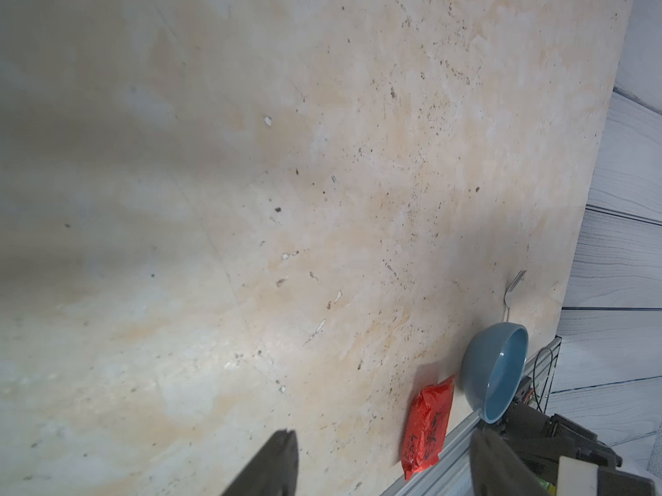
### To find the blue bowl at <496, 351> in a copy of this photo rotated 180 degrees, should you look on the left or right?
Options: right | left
left

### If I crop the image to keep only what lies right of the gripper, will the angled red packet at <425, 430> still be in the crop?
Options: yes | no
yes

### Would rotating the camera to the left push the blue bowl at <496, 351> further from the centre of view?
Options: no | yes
yes

